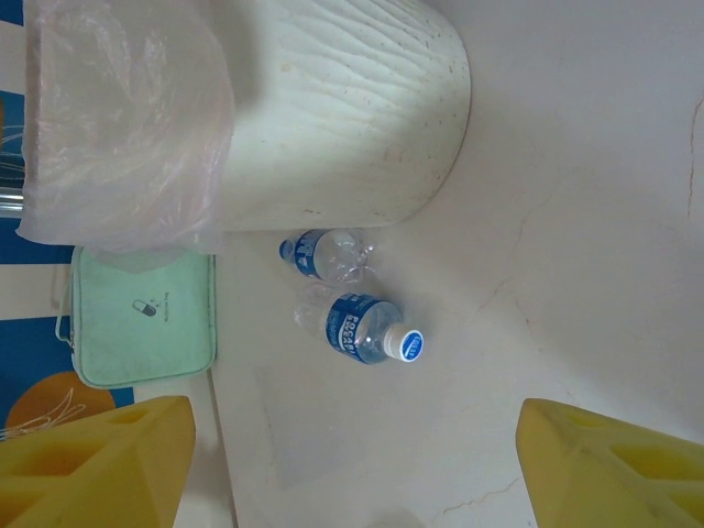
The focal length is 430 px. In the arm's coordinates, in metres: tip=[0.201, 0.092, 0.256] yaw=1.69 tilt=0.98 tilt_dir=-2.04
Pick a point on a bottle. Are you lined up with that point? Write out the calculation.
Bottle: pixel (360, 325)
Spot straight below the gripper: (687, 325)
Offset right in the image: about -0.227 m
Offset up in the image: about -0.018 m
Image right, in the arm's axes = (cos(yaw), sin(yaw)) = (cos(1.69), sin(1.69)) = (-0.119, 0.993)
Image up, in the arm's axes = (-sin(yaw), cos(yaw)) = (-0.993, -0.119)
Move = offset right * image right + offset up * image up = -0.227 * (-0.119, 0.993) + (-0.018) * (-0.993, -0.119) = (0.045, -0.223) m
New position = tip + move = (0.201, 0.092) + (0.045, -0.223) = (0.246, -0.131) m
Distance to move = sqrt(0.045^2 + (-0.223)^2) = 0.227 m
Lined up (within 0.02 m)? 0.227 >= 0.02, so no
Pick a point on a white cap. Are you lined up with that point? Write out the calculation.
White cap: pixel (402, 340)
Spot straight below the gripper: (687, 325)
Offset right in the image: about -0.189 m
Offset up in the image: about -0.029 m
Image right, in the arm's axes = (cos(yaw), sin(yaw)) = (cos(1.69), sin(1.69)) = (-0.119, 0.993)
Image up, in the arm's axes = (-sin(yaw), cos(yaw)) = (-0.993, -0.119)
Move = offset right * image right + offset up * image up = -0.189 * (-0.119, 0.993) + (-0.029) * (-0.993, -0.119) = (0.051, -0.184) m
New position = tip + move = (0.201, 0.092) + (0.051, -0.184) = (0.252, -0.092) m
Distance to move = sqrt(0.051^2 + (-0.184)^2) = 0.191 m
Lined up (within 0.02 m)? 0.191 >= 0.02, so no
